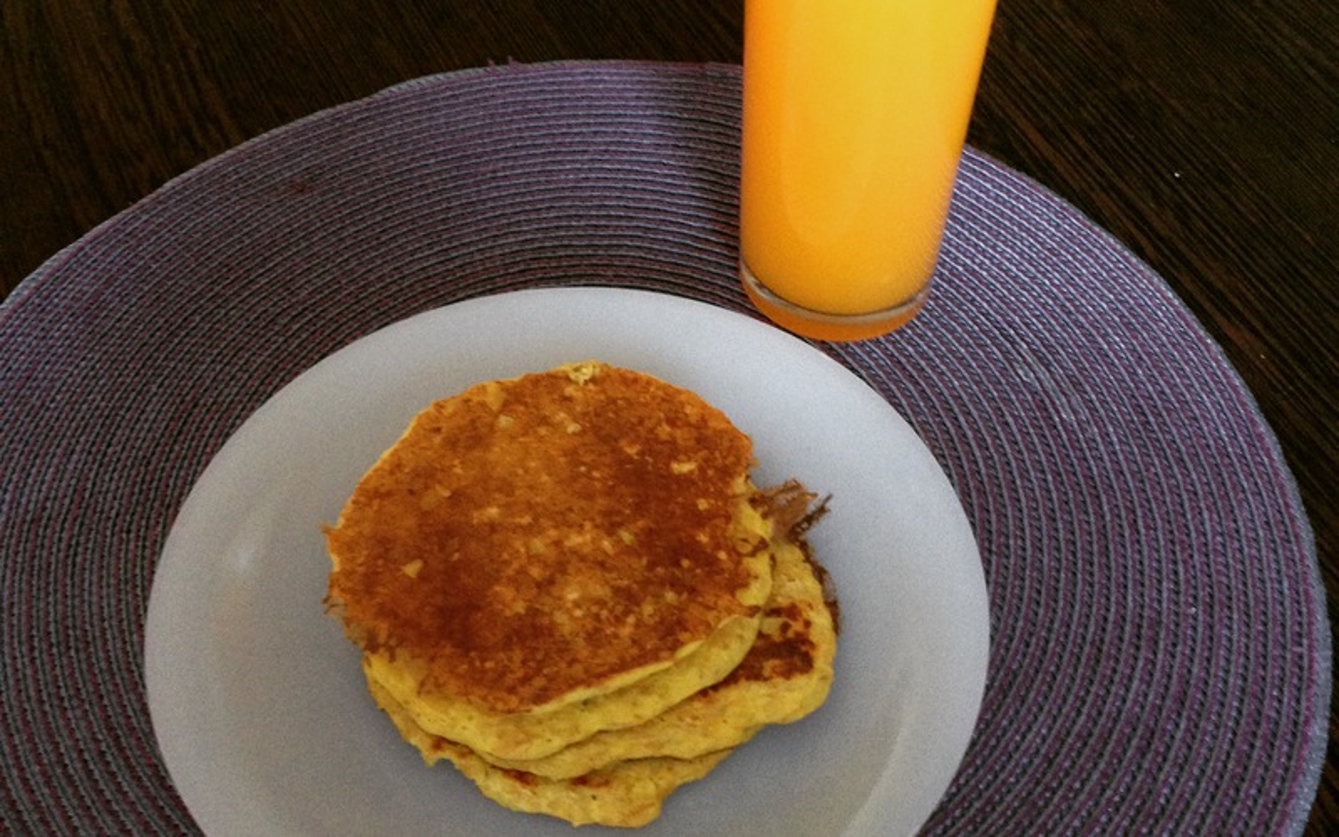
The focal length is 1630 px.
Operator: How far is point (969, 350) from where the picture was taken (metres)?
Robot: 0.487
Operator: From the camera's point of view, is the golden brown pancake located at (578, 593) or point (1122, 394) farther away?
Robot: point (1122, 394)
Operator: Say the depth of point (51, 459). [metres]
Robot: 0.453
